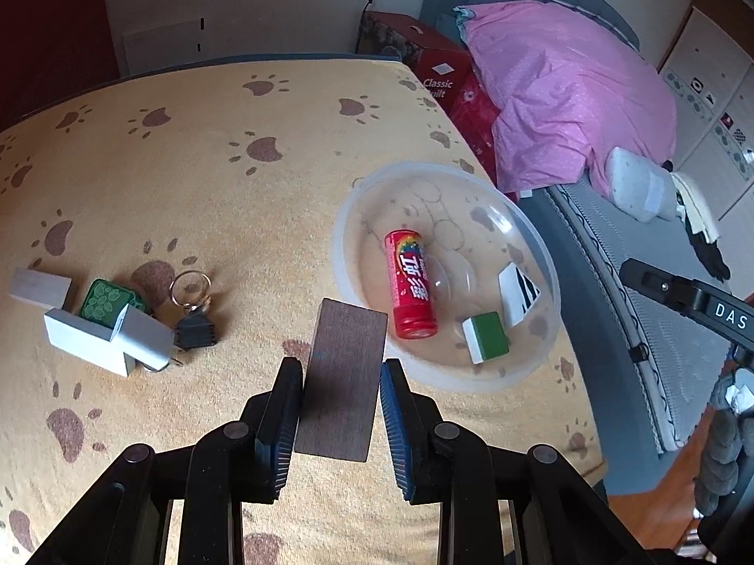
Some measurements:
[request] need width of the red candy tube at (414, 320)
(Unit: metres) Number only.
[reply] 0.031
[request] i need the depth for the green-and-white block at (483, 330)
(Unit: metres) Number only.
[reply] 0.259
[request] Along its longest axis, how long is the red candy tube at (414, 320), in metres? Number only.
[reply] 0.093
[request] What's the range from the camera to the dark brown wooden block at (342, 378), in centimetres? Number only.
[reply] 11.8
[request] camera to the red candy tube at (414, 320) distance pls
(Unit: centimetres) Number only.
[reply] 24.8
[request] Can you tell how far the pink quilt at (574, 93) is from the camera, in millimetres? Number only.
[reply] 787
